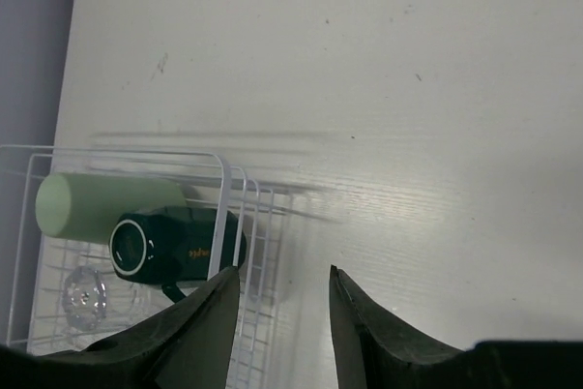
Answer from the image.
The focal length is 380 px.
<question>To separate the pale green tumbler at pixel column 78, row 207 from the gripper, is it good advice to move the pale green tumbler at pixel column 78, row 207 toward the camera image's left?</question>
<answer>yes</answer>
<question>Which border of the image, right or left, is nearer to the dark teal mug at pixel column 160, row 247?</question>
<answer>left</answer>
